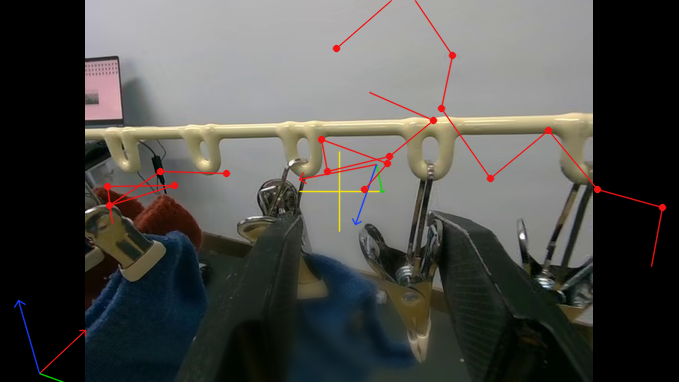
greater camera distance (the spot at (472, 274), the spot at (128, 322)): The spot at (128, 322).
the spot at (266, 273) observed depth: 0.068 metres.
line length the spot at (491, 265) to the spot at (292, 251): 0.049 metres.
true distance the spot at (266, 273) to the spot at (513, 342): 0.052 metres.
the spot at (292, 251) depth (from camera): 0.085 metres.
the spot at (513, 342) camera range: 0.061 metres.
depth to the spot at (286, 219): 0.095 metres.
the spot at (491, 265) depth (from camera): 0.069 metres.
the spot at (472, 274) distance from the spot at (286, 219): 0.054 metres.
